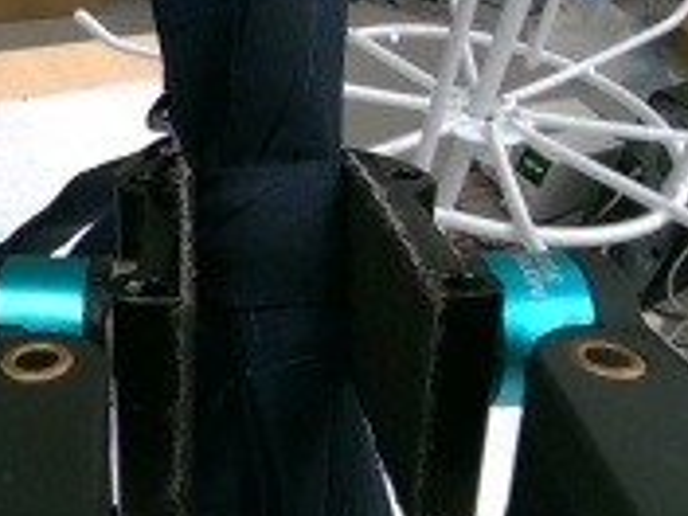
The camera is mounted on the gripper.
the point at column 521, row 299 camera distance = 0.09 meters.
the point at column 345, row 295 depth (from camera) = 0.10 meters.
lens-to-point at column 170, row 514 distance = 0.08 meters.
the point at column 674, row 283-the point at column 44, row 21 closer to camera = The point at column 674, row 283.
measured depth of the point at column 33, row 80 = 0.59 meters.
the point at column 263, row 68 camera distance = 0.09 meters.
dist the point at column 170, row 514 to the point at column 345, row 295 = 0.03 meters.
